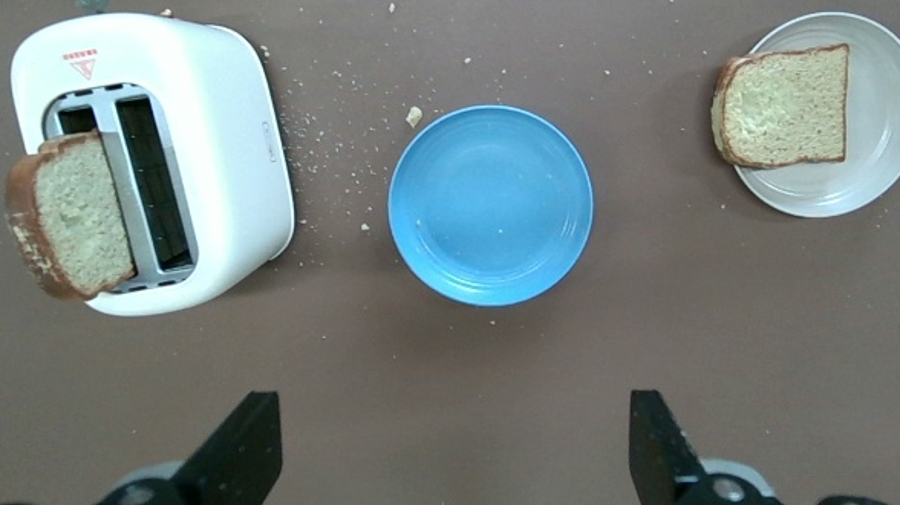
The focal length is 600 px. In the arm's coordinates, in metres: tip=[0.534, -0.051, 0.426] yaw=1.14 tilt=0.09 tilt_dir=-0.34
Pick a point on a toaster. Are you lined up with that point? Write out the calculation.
Toaster: pixel (175, 95)
Spot straight below the gripper: (480, 166)
Error right in the image ≈ -0.212 m
Error up in the image ≈ 0.081 m
Image right, in the arm's axes = (cos(yaw), sin(yaw)) = (cos(1.14), sin(1.14)) = (0.418, 0.909)
Image up, in the arm's axes = (-sin(yaw), cos(yaw)) = (-0.909, 0.418)
Move = error right × image right + error up × image up = -0.212 × (0.418, 0.909) + 0.081 × (-0.909, 0.418) = (-0.162, -0.159) m
Goal = tip + move = (0.534, -0.051) + (-0.162, -0.159) = (0.372, -0.210) m
Length of the move = √((-0.162)² + (-0.159)²) = 0.227 m
Lined up (within 0.02 m)? 0.227 ≥ 0.02, so no
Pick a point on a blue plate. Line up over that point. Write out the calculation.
Blue plate: pixel (492, 188)
Spot straight below the gripper: (480, 166)
Error right in the image ≈ 0.010 m
Error up in the image ≈ -0.023 m
Image right, in the arm's axes = (cos(yaw), sin(yaw)) = (cos(1.14), sin(1.14)) = (0.418, 0.909)
Image up, in the arm's axes = (-sin(yaw), cos(yaw)) = (-0.909, 0.418)
Move = error right × image right + error up × image up = 0.010 × (0.418, 0.909) + (-0.023) × (-0.909, 0.418) = (0.025, -0.001) m
Goal = tip + move = (0.534, -0.051) + (0.025, -0.001) = (0.559, -0.052) m
Length of the move = √(0.025² + (-0.001)²) = 0.025 m
Already lined up (within 0.02 m)? 0.025 ≥ 0.02, so no
